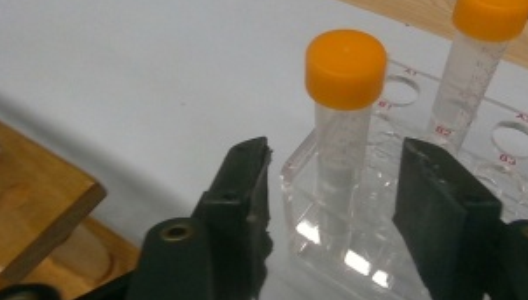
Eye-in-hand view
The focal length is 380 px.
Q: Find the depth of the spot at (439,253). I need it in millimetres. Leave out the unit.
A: 77
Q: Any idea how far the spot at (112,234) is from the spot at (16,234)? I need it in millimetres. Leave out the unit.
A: 79
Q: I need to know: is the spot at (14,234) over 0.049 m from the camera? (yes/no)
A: yes
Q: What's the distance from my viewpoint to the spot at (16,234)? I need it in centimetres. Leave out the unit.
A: 11.3
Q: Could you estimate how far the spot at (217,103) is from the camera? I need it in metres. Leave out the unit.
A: 0.260
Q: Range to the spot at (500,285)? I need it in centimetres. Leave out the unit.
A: 6.5
